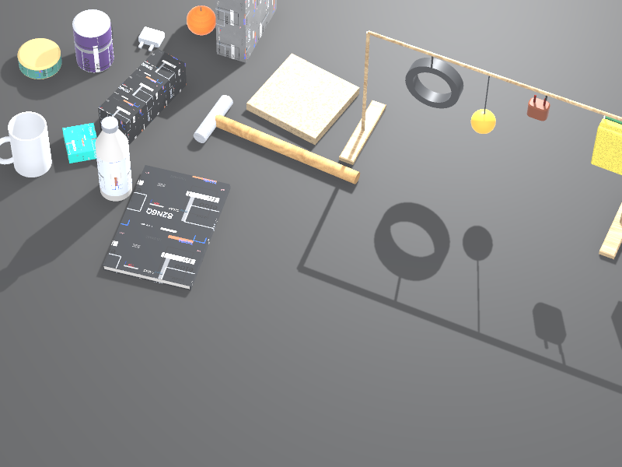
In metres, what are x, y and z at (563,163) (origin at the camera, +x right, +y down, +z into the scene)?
(0.484, -0.135, 3.858)

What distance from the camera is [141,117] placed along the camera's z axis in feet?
12.657

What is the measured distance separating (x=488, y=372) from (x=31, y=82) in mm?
1097

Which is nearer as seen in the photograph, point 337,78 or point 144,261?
point 144,261

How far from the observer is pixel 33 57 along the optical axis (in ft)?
12.975

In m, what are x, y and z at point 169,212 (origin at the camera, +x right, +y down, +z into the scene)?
(-0.263, -0.040, 3.754)

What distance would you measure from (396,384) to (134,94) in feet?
2.588

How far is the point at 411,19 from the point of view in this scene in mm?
4082

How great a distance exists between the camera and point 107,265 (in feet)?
12.067

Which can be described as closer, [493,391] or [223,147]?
[493,391]

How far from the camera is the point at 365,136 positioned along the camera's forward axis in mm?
3875

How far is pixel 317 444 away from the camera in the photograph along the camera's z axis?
347.0 centimetres

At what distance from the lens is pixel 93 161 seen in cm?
384.3

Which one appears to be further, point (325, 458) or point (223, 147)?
point (223, 147)

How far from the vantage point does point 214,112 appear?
388.8 centimetres

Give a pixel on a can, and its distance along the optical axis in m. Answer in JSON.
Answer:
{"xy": [92, 40], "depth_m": 3.903}

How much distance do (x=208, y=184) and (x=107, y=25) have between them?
38.9cm

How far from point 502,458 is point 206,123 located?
2.954 ft

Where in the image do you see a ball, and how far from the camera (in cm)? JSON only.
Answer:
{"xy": [483, 121], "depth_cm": 369.2}
